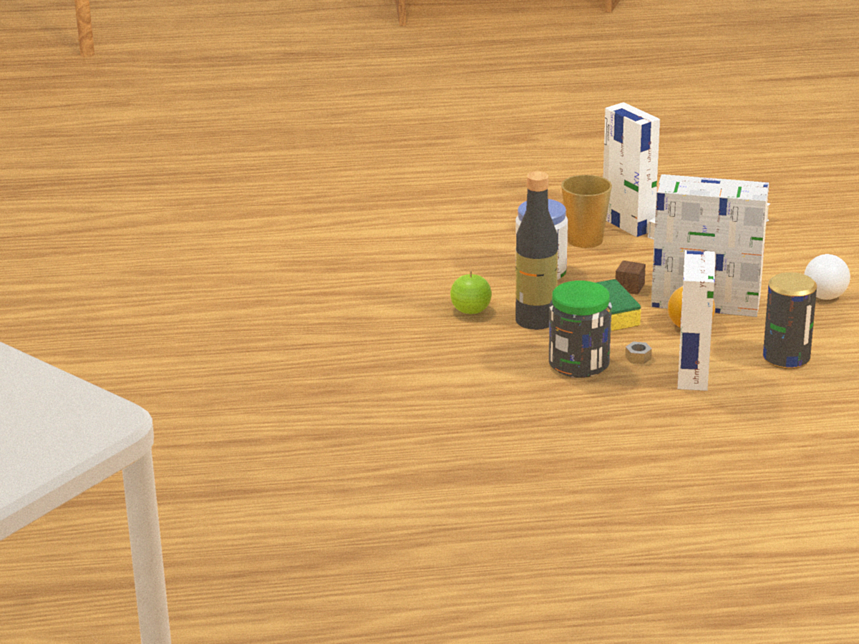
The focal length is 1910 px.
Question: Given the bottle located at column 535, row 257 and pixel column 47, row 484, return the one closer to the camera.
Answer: pixel column 47, row 484

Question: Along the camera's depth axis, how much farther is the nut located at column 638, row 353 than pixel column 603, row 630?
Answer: 0.51 m

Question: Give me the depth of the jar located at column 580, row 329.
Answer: 2.61 m

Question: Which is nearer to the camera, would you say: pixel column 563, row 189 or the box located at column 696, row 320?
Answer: the box located at column 696, row 320

